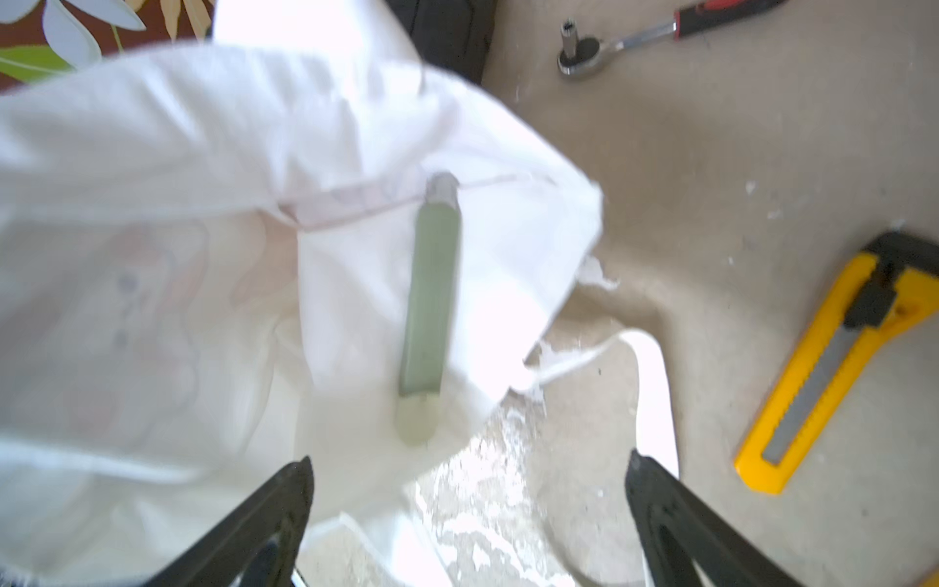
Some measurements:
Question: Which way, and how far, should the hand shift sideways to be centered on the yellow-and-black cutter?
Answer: Close to 19 cm right.

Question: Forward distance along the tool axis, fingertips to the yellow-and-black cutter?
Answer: The yellow-and-black cutter is 8 cm ahead.

